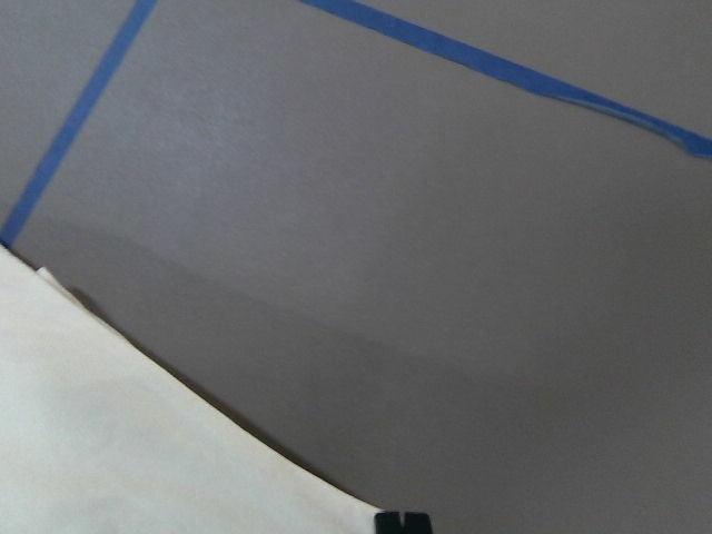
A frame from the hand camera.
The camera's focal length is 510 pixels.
**The spot at [16, 471] — depth, in metres? Return JSON.**
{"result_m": 0.223}

**What is the direct line distance between the spot at [16, 471] and the spot at [474, 327], in metres? Return JSON.**
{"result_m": 0.207}

**Please tell me the depth of the spot at [187, 402] as seen from the camera. [metres] Return JSON.**
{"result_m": 0.216}

**How far does the camera sit from the spot at [454, 277], in metres? Return JSON.**
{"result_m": 0.213}

**What's the depth of the spot at [559, 468] in this frame, in metres? Return JSON.**
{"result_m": 0.196}

**Calculate the distance from the spot at [412, 27] to the spot at [170, 451]. [metres] Return JSON.**
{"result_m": 0.212}

**What is the Euclidean distance between the spot at [187, 402] and the spot at [454, 277], in metres? Return JSON.**
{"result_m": 0.123}

